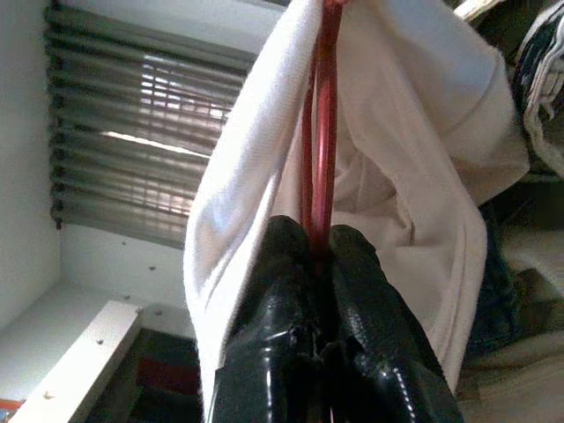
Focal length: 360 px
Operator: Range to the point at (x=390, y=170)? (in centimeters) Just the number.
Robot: 14.6
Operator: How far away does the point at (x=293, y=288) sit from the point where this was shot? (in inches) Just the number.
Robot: 2.6
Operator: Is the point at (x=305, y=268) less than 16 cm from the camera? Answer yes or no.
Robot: yes
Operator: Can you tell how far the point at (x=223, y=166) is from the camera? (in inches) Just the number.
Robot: 3.0
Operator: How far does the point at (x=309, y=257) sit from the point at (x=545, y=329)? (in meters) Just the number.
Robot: 0.130
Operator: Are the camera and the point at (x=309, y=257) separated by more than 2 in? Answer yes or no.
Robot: yes
